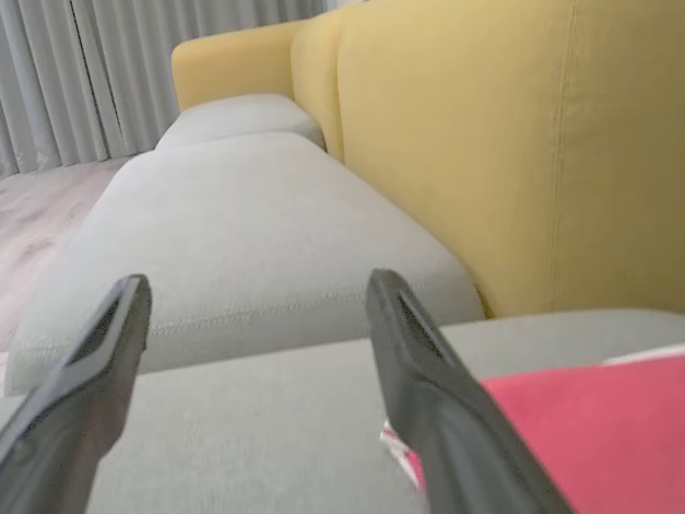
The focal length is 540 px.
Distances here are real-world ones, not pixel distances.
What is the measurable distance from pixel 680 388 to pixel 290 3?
354.2cm

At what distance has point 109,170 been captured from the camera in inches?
122.89

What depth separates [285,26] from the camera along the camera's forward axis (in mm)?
2656

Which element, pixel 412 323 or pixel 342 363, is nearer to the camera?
pixel 412 323

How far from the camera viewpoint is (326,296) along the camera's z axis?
0.598 m

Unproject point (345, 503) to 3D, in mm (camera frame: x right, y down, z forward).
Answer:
(1, 123, 275)

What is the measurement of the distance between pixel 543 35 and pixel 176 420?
46.2 cm

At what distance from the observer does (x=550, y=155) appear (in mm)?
542

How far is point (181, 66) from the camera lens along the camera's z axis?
2.656m

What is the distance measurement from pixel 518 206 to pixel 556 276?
0.080 metres

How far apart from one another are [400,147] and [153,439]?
0.748m

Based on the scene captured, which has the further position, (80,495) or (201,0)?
(201,0)

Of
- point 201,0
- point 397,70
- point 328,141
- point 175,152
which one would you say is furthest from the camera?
point 201,0

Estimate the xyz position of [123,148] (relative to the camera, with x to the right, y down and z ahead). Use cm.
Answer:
(-147.3, -74.1, 346.0)

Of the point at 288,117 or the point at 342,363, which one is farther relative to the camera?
the point at 288,117

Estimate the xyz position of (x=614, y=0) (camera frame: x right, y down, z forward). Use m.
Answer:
(0.230, -0.219, 0.491)

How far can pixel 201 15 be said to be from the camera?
327.1 centimetres

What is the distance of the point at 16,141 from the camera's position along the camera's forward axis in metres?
3.303

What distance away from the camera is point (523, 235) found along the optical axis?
59.5 centimetres

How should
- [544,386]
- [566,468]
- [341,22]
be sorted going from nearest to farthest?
[566,468]
[544,386]
[341,22]

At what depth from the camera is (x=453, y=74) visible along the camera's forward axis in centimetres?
69.5

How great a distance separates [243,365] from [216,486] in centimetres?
14.7

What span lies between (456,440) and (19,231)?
8.005ft
